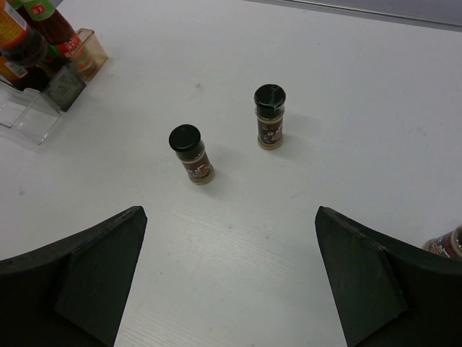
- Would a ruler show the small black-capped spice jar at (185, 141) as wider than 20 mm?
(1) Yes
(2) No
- (1)
